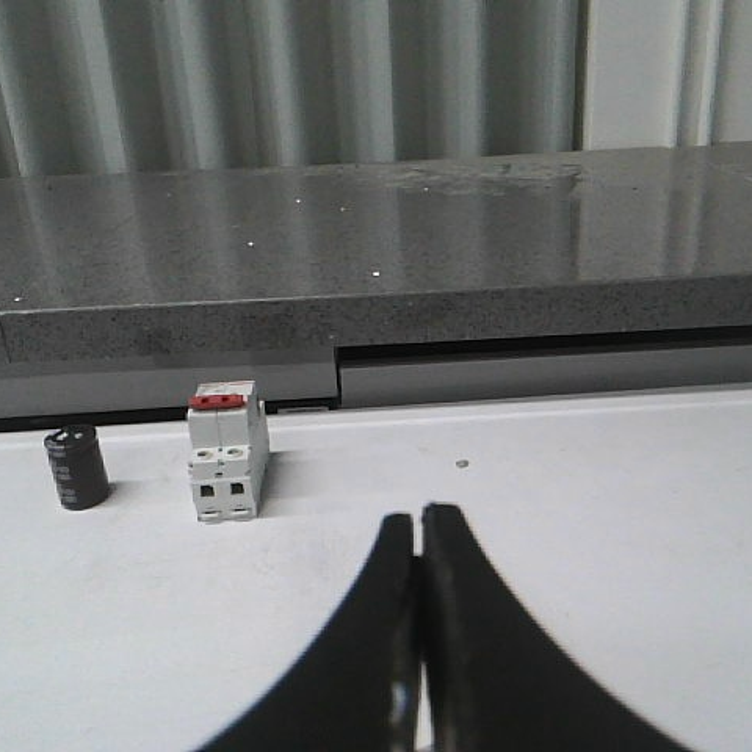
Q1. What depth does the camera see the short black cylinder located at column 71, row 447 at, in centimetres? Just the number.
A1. 47.0

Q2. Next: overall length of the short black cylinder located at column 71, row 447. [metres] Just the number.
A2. 0.053

